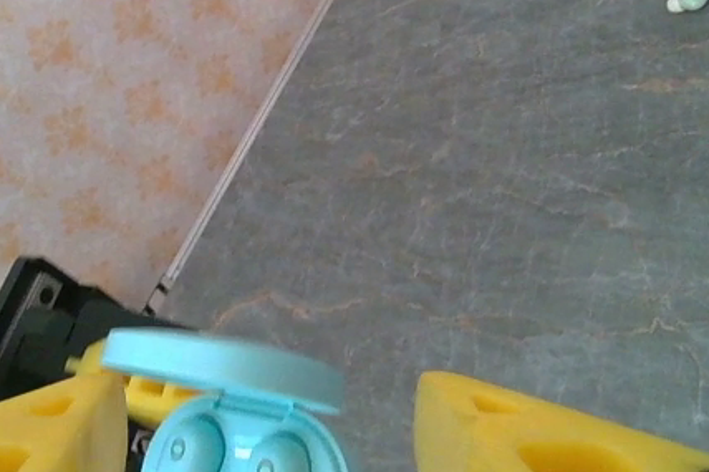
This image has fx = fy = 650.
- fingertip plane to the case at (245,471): 0.035m
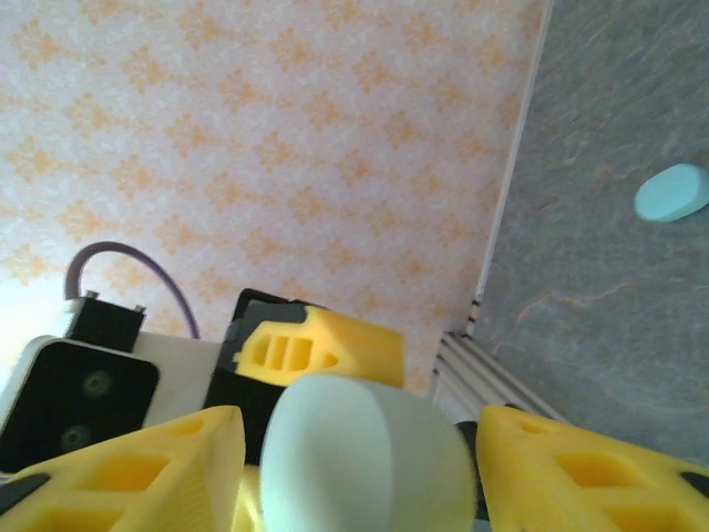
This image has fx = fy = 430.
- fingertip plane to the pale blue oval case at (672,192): 0.291m
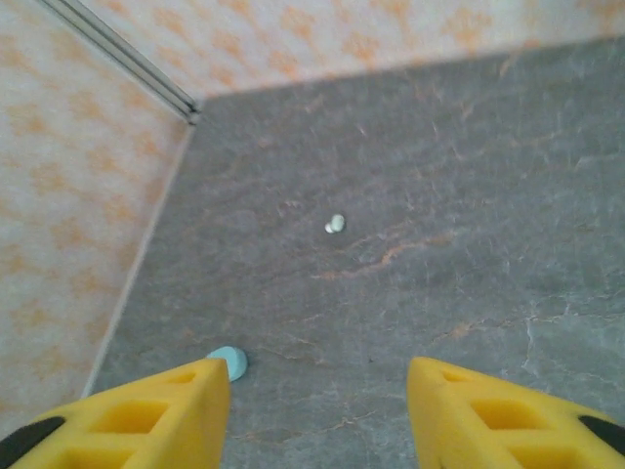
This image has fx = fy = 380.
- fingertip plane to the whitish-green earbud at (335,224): 0.370m
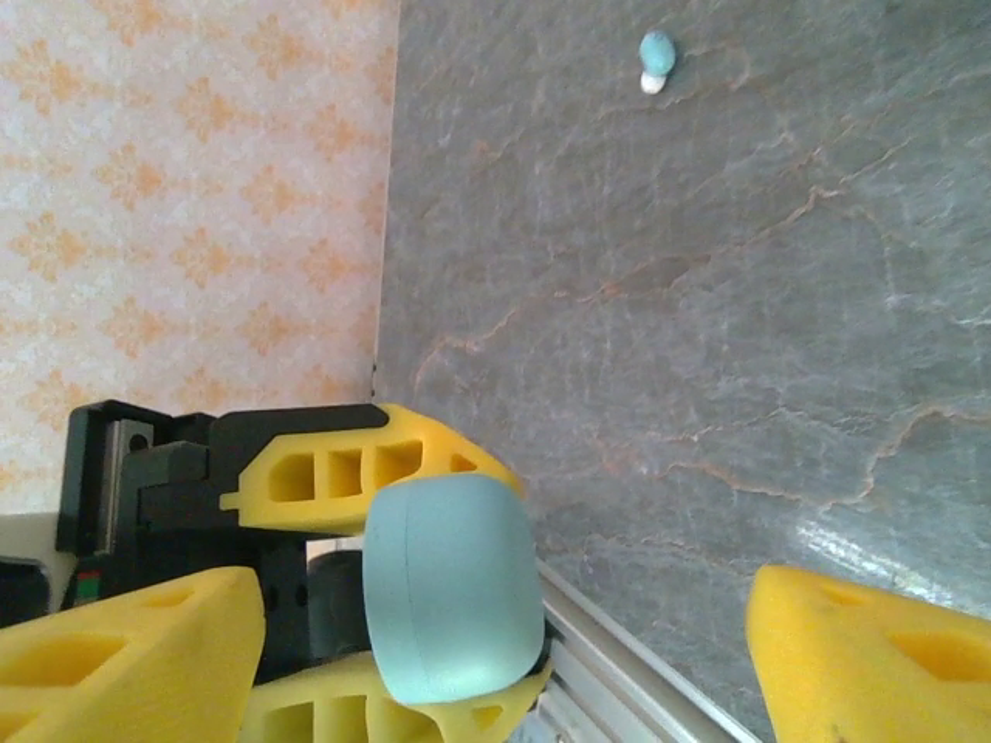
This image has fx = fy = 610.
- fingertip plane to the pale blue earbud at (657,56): 0.262m
